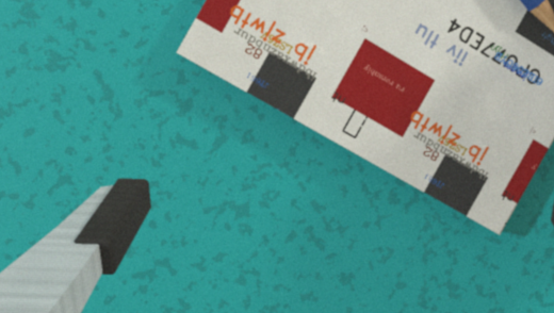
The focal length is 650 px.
the book located at column 430, row 22 distance from lens (cm): 24.5
the point at column 31, row 208 range from camera (cm): 25.6
the point at column 245, row 148 depth value (cm): 25.7
camera-to-point at column 86, row 71 distance (cm): 25.1
spatial distance the point at column 338, row 14 to the book located at column 430, row 22 (cm): 3.6
straight-line distance the point at column 65, row 115 to the point at column 245, row 148 (cm): 6.8
